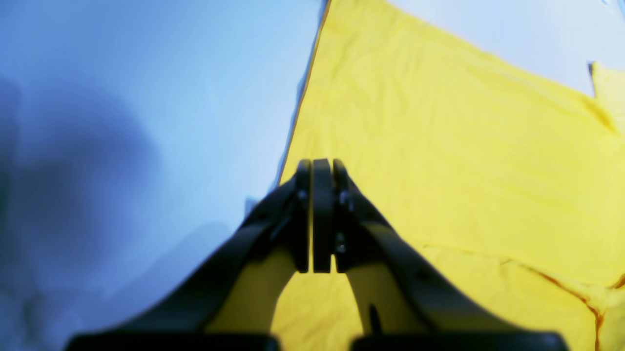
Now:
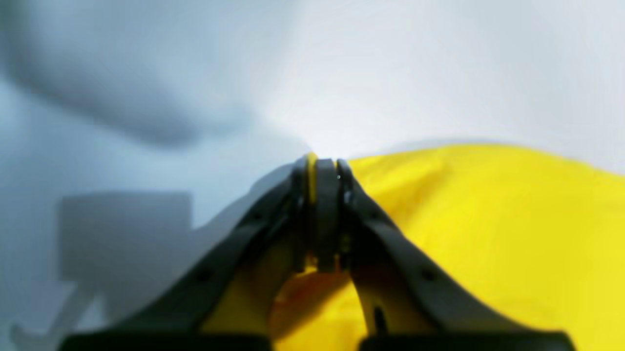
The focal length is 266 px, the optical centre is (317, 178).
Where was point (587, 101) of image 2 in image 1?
[496, 21]
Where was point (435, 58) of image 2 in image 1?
out of view
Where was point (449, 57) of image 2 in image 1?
out of view
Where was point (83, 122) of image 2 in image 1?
out of view
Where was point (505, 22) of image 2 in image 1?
out of view
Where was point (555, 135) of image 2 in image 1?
[481, 31]
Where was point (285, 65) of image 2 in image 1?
out of view
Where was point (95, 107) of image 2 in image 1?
out of view
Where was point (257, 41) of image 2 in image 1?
out of view
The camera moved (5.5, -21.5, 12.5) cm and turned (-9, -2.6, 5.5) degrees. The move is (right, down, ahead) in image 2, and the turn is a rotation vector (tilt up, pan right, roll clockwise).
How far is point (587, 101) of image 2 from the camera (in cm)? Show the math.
Match in image 1: (496, 21)
Lens distortion: small
Corrected for the turn = (496, 21) rotated by (9, 2.6, -5.5) degrees = (517, -69)
Parallax in y = -69 - 101 = -170 px
Pixels from centre = -69 - 178 = -247 px
Depth = (focal length * move down - pixels from centre * move ahead) / parallax = (266 * (-21.5) - (-247) * 12.5) / (-170) = (-5719 - (-3087.5)) / (-170) = -2631.5 / (-170) = 15.5 cm
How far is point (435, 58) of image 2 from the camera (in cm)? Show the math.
Match in image 1: out of view, so can't triangulate
Estimated depth: about 13.2 cm
